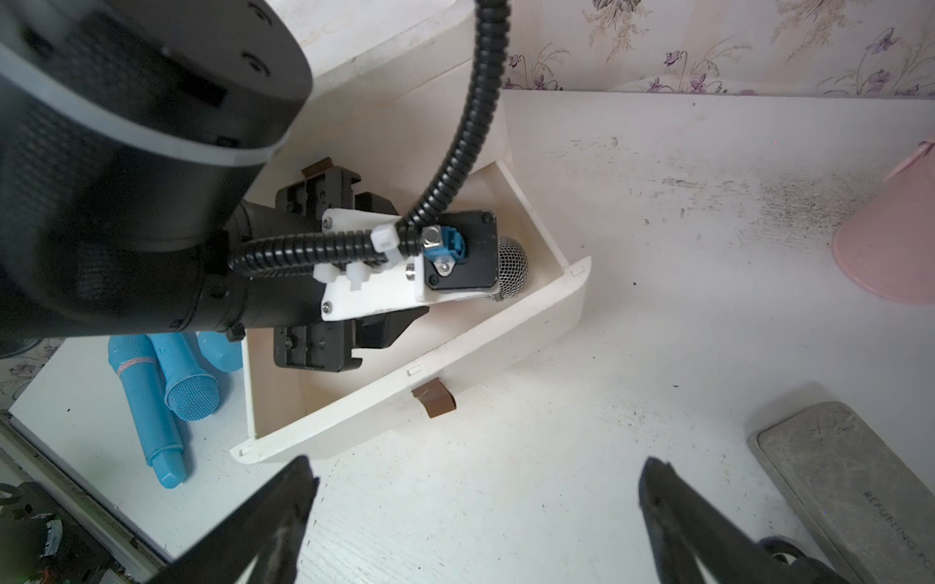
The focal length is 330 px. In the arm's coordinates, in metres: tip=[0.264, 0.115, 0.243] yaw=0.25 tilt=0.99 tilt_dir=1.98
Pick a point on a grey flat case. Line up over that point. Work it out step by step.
Grey flat case: pixel (850, 491)
Where the gripper would land: (530, 483)
Error right in the picture ≈ 0.219 m
Error up in the picture ≈ -0.002 m
Picture right, in the arm's axes = (cos(yaw), sin(yaw)) = (cos(0.25), sin(0.25)) = (0.969, 0.247)
Picture up, in the arm's axes = (-sin(yaw), cos(yaw)) = (-0.247, 0.969)
Move = error right × picture right + error up × picture up = 0.219 × (0.969, 0.247) + (-0.002) × (-0.247, 0.969) = (0.213, 0.052) m
Target = tip + move = (0.264, 0.115) + (0.213, 0.052) = (0.477, 0.167) m
Distance to move = √(0.213² + 0.052²) = 0.219 m
Already lined up (within 0.02 m)? 0.219 ≥ 0.02, so no
